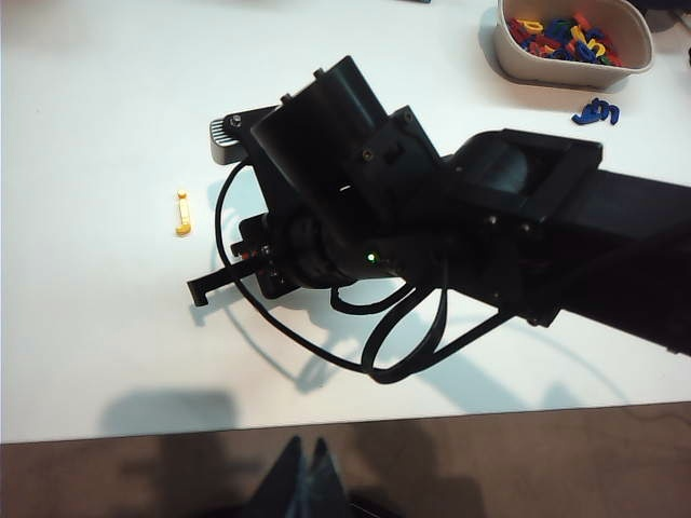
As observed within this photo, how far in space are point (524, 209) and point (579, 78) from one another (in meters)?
0.465

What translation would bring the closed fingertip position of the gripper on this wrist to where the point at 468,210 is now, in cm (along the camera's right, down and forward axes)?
(5.3, -5.7, 9.3)

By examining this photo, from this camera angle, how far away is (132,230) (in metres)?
0.420

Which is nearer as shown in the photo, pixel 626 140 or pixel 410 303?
pixel 410 303

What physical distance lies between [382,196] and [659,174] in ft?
1.571

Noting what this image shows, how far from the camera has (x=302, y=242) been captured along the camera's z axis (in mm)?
299

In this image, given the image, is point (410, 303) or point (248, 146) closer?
point (410, 303)

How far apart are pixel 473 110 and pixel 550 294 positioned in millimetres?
404

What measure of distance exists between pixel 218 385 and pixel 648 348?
0.403m

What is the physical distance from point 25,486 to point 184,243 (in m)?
0.841

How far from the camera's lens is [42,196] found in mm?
416

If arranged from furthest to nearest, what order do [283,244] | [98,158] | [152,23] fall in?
1. [152,23]
2. [98,158]
3. [283,244]

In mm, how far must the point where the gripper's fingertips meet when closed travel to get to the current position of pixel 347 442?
1057

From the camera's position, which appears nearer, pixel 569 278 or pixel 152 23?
pixel 569 278

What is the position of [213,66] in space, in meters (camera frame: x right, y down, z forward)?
(-0.142, -0.195, 0.494)

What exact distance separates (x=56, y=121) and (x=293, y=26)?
25.4 cm

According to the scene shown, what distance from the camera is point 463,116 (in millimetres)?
534

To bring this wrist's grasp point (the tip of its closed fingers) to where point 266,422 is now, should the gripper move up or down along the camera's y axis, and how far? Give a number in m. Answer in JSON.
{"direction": "down", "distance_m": 0.090}

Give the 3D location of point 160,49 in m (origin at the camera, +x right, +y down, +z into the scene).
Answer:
(-0.192, -0.209, 0.488)

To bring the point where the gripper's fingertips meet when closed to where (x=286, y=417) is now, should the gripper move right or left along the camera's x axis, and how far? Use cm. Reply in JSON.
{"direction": "left", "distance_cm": 4.5}

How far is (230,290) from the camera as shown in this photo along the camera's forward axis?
1.374 ft

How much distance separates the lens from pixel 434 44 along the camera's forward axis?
0.560m

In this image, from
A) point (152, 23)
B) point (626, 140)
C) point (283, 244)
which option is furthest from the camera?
point (626, 140)

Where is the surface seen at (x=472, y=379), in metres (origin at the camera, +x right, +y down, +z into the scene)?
(0.104, 0.105, 0.433)

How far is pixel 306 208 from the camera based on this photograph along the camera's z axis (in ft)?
0.987

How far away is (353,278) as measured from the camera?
0.283 metres

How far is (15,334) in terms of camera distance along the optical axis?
1.233ft
